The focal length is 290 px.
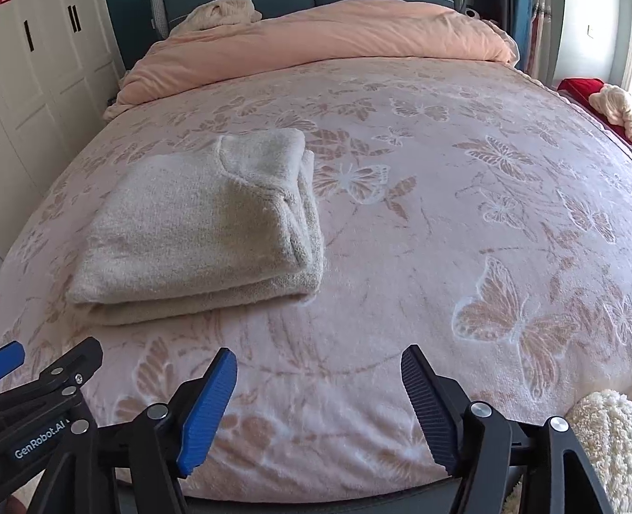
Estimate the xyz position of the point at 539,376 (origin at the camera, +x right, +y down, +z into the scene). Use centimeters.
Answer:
(18.5, 9.4, 17.3)

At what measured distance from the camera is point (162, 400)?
190 mm

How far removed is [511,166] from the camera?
0.366 m

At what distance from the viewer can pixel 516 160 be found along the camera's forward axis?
379 mm

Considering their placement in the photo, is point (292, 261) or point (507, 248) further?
point (507, 248)

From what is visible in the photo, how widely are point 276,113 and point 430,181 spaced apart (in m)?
0.351

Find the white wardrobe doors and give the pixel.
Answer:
(2, 102)

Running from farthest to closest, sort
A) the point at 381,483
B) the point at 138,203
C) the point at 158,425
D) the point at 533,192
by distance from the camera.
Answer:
1. the point at 533,192
2. the point at 138,203
3. the point at 381,483
4. the point at 158,425

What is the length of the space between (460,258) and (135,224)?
31.0 centimetres

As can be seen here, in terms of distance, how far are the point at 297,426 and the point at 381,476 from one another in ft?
0.235

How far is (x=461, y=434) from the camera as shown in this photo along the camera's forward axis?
0.062 metres

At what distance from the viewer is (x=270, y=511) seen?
0.158m

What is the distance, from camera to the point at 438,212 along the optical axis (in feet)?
0.987

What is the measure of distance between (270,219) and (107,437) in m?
0.179

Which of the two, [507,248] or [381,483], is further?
[507,248]

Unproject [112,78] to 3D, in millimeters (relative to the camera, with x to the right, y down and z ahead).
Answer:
(-1427, -1296, 1385)

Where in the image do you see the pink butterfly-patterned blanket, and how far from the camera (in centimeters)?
(461,207), 30.3 centimeters

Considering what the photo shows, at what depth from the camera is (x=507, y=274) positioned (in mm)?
237

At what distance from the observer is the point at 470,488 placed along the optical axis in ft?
0.138
